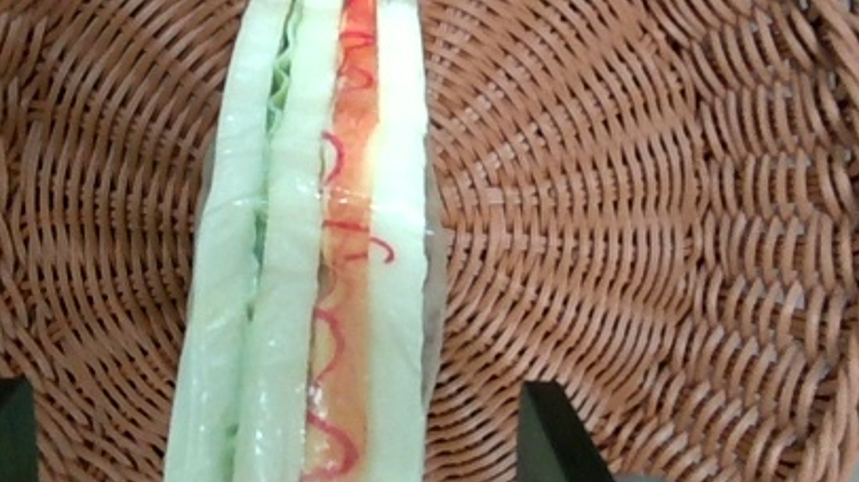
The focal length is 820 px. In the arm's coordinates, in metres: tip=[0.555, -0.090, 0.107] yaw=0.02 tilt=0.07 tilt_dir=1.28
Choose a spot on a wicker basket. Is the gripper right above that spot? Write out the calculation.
Wicker basket: pixel (678, 119)
Spot straight below the gripper: (283, 391)
Gap right in the image ~ 0.119 m
Gap up in the image ~ 0.044 m
Image right, in the arm's axes = (cos(yaw), sin(yaw)) = (cos(0.02), sin(0.02)) = (1.000, 0.020)
Image up, in the arm's axes = (-sin(yaw), cos(yaw)) = (-0.020, 1.000)
Move = gap right * image right + gap up * image up = 0.119 * (1.000, 0.020) + 0.044 * (-0.020, 1.000) = (0.118, 0.046) m
Goal = tip + move = (0.555, -0.090) + (0.118, 0.046) = (0.673, -0.044) m
Distance to move = sqrt(0.118**2 + 0.046**2) = 0.127 m
Lined up (within 0.02 m)? 0.127 >= 0.02, so no
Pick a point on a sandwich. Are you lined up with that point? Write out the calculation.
Sandwich: pixel (307, 288)
Spot straight below the gripper: (283, 391)
Gap right in the image ~ 0.005 m
Gap up in the image ~ 0.018 m
Image right, in the arm's axes = (cos(yaw), sin(yaw)) = (cos(0.02), sin(0.02)) = (1.000, 0.020)
Image up, in the arm's axes = (-sin(yaw), cos(yaw)) = (-0.020, 1.000)
Move = gap right * image right + gap up * image up = 0.005 * (1.000, 0.020) + 0.018 * (-0.020, 1.000) = (0.005, 0.018) m
Goal = tip + move = (0.555, -0.090) + (0.005, 0.018) = (0.560, -0.072) m
Distance to move = sqrt(0.005**2 + 0.018**2) = 0.019 m
Lined up (within 0.02 m)? 0.019 < 0.02, so yes
